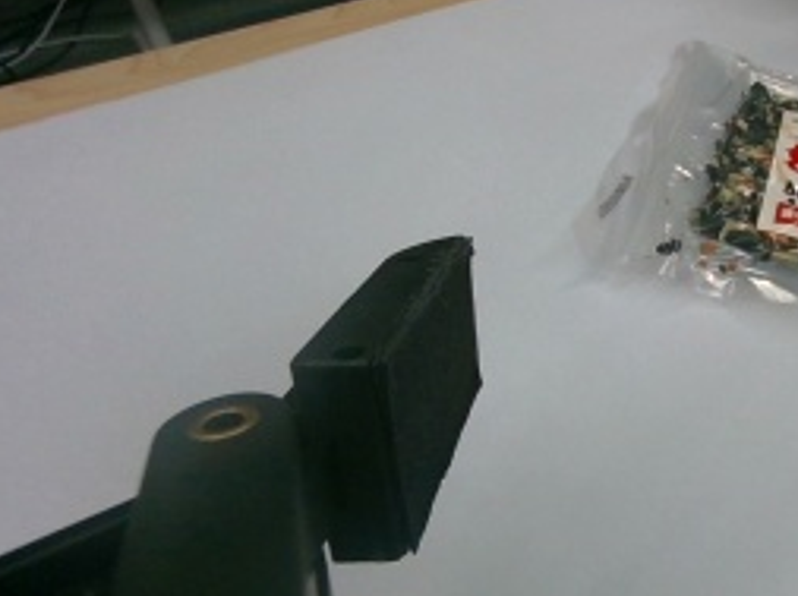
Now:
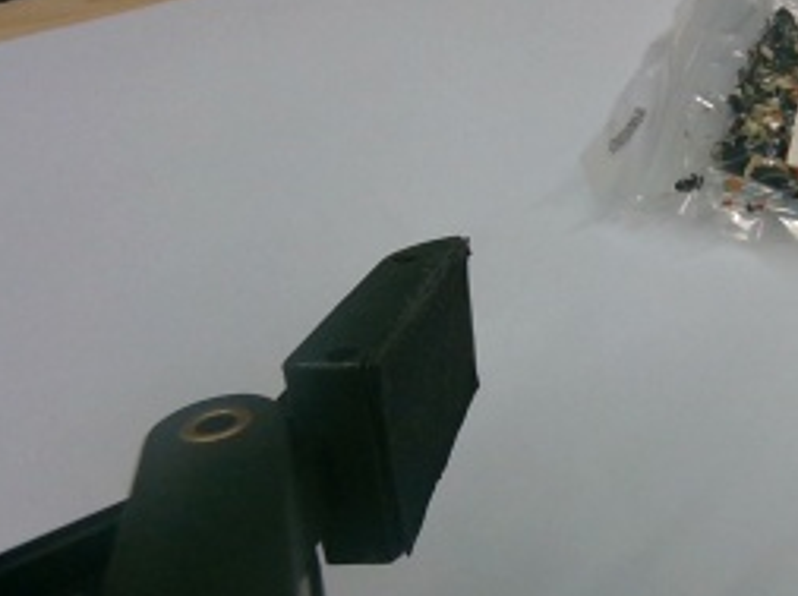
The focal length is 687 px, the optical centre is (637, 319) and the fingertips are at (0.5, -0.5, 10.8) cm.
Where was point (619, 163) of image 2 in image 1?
[606, 227]
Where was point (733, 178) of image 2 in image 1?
[708, 241]
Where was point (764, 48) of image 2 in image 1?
[740, 121]
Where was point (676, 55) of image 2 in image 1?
[660, 126]
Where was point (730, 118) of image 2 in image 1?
[707, 186]
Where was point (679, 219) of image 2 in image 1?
[660, 279]
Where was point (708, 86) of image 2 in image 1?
[687, 157]
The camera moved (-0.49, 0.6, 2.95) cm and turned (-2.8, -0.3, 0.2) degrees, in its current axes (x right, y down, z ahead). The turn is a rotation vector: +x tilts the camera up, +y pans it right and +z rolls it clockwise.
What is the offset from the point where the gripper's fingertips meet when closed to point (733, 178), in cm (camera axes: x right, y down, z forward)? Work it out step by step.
Match in image 1: (708, 241)
Lens distortion: small
Without the rotation = (708, 241) rotated by (2.8, 0.3, -0.2) degrees = (712, 206)
Shift in y = 206 - 178 = 28 px
Pixels from centre = 206 - 319 = -113 px
Depth = (focal length * move down - pixels from centre * move ahead) / shift = (687 * 0.6 - (-113) * 2.95) / 28 = (412.2 - (-333.35)) / 28 = 745.55 / 28 = 26.6 cm
Right of the camera = (x - centre x) * depth / focal length = (733 - 637) * 26.6 / 687 = 3.7 cm
Down from the camera = (y - centre y) * depth / focal length = (178 - 319) * 26.6 / 687 = -5.5 cm
From the fingertips = (right, down, depth) - fingertips = (3.7, -5.5, 26.6) - (0.5, -0.5, 10.8) = (3.2, -5.0, 15.8) cm
Would the fingertips close on that exact spot? no
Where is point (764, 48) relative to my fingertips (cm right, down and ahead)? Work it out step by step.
Match in image 1: (740, 121)
Lens distortion: small
Without the rotation = (740, 121) rotated by (2.8, 0.3, -0.2) degrees = (745, 84)
Shift in y = 84 - 48 = 36 px
Pixels from centre = 84 - 319 = -235 px
Depth = (focal length * move down - pixels from centre * move ahead) / shift = (687 * 0.6 - (-235) * 2.95) / 36 = (412.2 - (-693.25)) / 36 = 1105.45 / 36 = 30.7 cm
Right of the camera = (x - centre x) * depth / focal length = (764 - 637) * 30.7 / 687 = 5.7 cm
Down from the camera = (y - centre y) * depth / focal length = (48 - 319) * 30.7 / 687 = -12.1 cm
From the fingertips = (right, down, depth) - fingertips = (5.7, -12.1, 30.7) - (0.5, -0.5, 10.8) = (5.2, -11.6, 19.9) cm
Would the fingertips close on that exact spot? no
